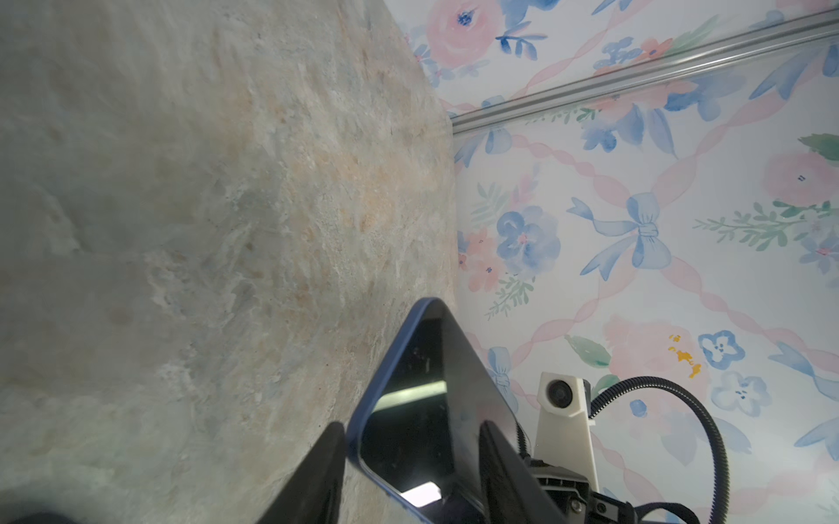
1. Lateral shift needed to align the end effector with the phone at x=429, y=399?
0.3 inches right
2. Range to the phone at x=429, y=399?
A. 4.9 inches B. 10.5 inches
A.
